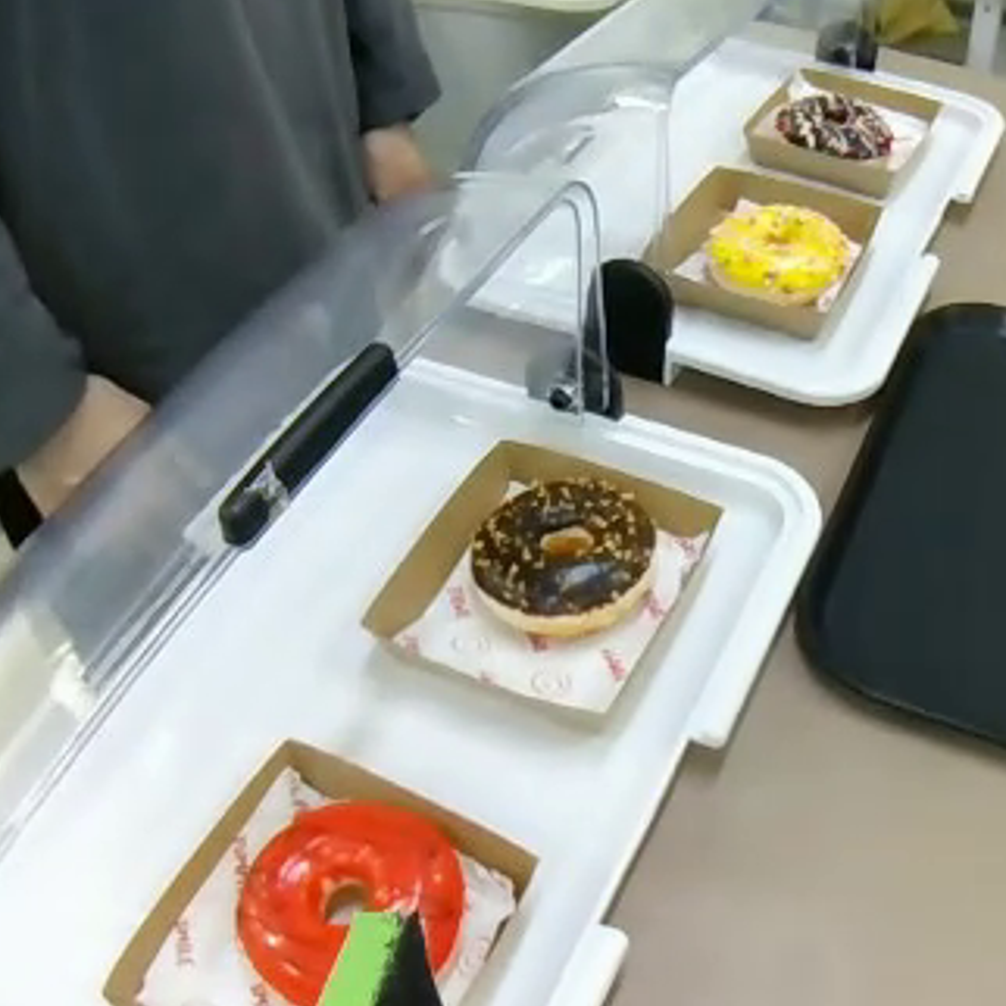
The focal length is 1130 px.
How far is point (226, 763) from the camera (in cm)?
49.7
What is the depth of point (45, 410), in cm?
56.7
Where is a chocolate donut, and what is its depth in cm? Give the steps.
Position in the image: (560, 554)
Edge pixels: (473, 557), (651, 557)
Span in pixels = 651 − 473 = 178 px
Real span ≈ 8.8 cm
Distance = focal length × real span / span in pixels = 1130 × 8.8 / 178 = 55.9 cm
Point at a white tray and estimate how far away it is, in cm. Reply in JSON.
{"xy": [270, 663], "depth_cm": 53.3}
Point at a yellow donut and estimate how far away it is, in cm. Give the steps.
Position in the image: (782, 251)
Edge pixels: (710, 254), (845, 254)
Span in pixels = 845 − 710 = 135 px
Real span ≈ 8.9 cm
Distance = focal length × real span / span in pixels = 1130 × 8.9 / 135 = 74.5 cm
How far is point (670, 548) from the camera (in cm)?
57.9
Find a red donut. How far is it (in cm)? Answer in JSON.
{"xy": [379, 851], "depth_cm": 43.9}
